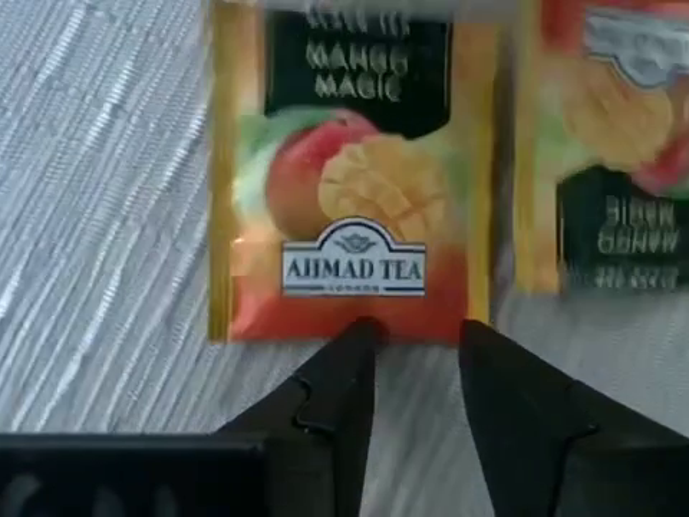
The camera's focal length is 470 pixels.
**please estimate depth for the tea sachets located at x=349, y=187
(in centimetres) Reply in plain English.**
From where the picture was taken, the tea sachets located at x=349, y=187 is about 10.7 cm away.

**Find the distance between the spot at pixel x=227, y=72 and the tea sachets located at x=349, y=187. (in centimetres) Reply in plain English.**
A string stretched from the spot at pixel x=227, y=72 to the tea sachets located at x=349, y=187 would measure 3.9 cm.

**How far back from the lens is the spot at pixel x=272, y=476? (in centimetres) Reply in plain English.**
The spot at pixel x=272, y=476 sits 3.5 cm from the camera.

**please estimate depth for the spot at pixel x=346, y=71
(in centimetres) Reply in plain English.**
The camera is separated from the spot at pixel x=346, y=71 by 10.8 cm.

